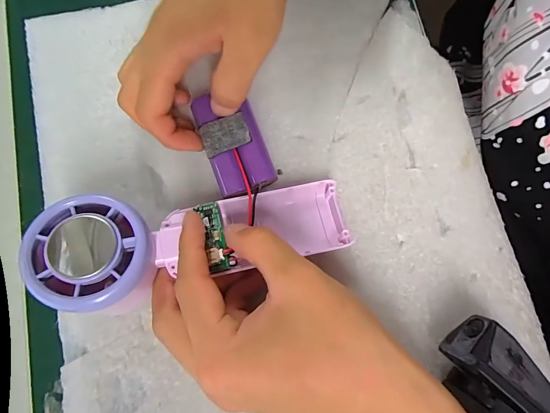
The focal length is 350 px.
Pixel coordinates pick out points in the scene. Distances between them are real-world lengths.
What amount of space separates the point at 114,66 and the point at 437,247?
245 mm

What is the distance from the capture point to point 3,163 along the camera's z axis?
0.789 ft

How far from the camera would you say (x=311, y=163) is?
0.228 meters

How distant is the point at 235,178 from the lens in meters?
0.210

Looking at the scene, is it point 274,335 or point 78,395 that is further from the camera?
point 78,395

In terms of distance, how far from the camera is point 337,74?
23.7cm

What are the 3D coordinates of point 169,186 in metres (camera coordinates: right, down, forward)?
(-0.069, -0.013, 0.226)

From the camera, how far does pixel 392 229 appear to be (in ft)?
0.708

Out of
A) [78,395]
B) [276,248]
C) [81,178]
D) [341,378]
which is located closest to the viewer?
[341,378]

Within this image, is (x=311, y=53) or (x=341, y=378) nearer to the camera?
(x=341, y=378)

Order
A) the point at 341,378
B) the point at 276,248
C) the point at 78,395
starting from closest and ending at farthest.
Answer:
the point at 341,378 < the point at 276,248 < the point at 78,395

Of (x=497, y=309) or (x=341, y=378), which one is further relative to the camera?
(x=497, y=309)

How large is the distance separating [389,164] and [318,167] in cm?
4.6

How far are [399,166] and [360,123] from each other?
3.8 centimetres

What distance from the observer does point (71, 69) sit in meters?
0.240

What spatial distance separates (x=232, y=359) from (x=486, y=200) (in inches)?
7.17

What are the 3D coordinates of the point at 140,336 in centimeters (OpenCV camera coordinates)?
(-8.0, 7.7, 20.6)

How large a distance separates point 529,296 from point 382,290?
8.8 cm

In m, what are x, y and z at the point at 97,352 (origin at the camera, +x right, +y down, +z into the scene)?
(-0.106, 0.087, 0.205)

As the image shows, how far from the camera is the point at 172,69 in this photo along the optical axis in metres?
0.183

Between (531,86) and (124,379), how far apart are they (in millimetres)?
290

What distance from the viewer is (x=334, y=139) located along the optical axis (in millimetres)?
230

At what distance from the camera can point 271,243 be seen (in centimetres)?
16.8
